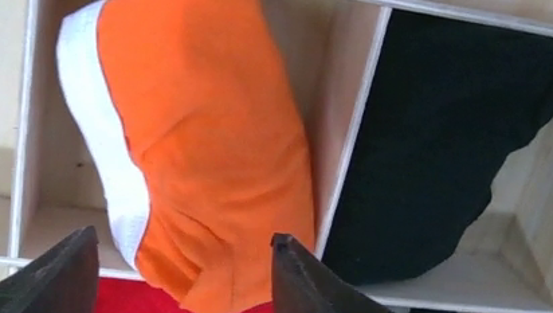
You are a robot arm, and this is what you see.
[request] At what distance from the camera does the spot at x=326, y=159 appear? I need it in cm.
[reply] around 22.0 cm
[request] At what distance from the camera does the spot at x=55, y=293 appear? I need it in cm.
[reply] around 10.0 cm
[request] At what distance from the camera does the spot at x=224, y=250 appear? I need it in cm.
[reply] around 19.5 cm
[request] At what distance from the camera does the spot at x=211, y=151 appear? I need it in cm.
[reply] around 19.7 cm
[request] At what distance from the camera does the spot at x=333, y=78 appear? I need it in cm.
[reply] around 22.5 cm
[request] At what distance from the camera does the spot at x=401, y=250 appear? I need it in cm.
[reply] around 22.8 cm
